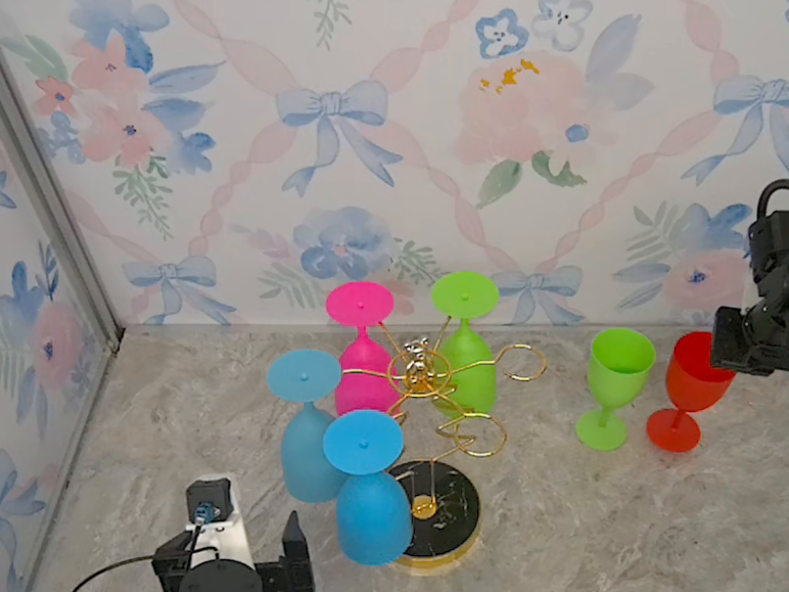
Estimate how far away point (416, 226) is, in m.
1.127
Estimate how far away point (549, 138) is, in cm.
101.7
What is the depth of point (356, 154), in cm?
103.3
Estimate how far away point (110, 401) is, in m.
1.151
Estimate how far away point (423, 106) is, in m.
0.982
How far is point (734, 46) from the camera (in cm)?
92.5
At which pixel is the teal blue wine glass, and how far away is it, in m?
(307, 377), 0.773 m
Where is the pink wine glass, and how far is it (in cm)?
(368, 378), 77.5 cm
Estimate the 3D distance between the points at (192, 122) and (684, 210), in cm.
69.1
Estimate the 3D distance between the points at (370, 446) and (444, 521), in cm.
30.9
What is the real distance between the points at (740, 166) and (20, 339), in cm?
100.4
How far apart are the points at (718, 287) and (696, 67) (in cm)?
37.9
